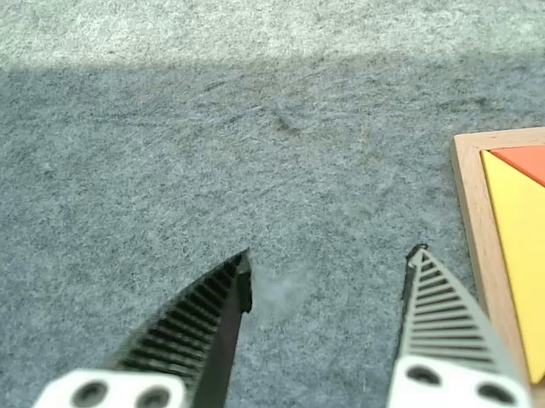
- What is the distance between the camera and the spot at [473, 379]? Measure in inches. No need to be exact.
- 3 inches
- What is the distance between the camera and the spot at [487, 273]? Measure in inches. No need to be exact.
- 6 inches
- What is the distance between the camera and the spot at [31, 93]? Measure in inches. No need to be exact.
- 10 inches
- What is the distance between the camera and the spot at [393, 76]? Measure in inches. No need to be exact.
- 8 inches
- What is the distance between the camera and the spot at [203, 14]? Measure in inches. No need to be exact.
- 10 inches
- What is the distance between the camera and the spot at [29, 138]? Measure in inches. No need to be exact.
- 9 inches
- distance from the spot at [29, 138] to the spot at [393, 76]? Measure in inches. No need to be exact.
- 8 inches
